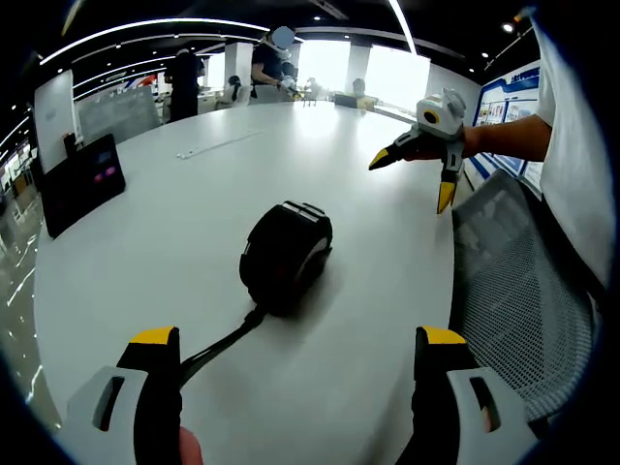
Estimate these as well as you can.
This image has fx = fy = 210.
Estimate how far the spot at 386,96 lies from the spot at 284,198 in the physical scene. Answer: 5448 millimetres.
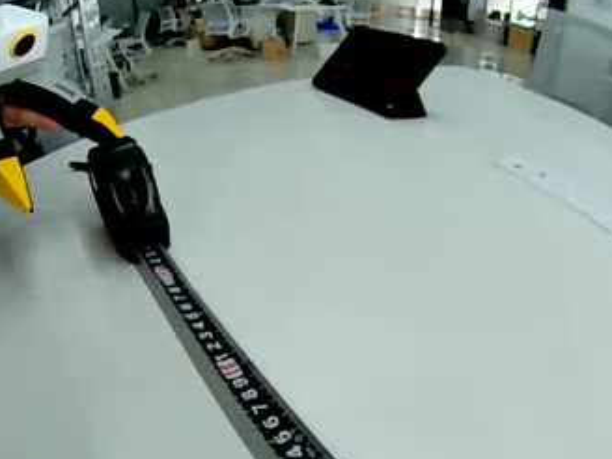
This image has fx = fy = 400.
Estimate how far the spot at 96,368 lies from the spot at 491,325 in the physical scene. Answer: 257 millimetres.
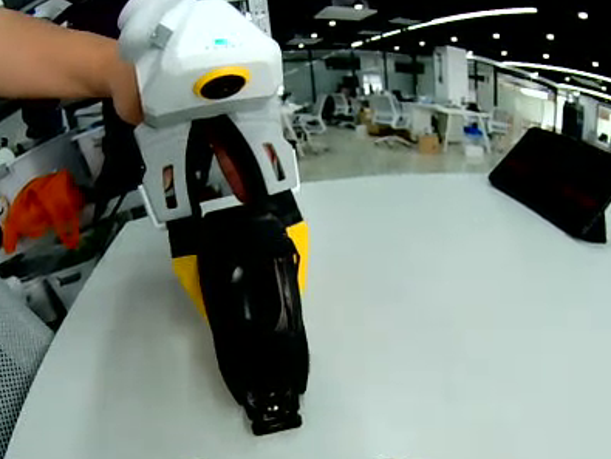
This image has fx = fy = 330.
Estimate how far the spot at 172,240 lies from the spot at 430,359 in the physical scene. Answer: 173 millimetres.
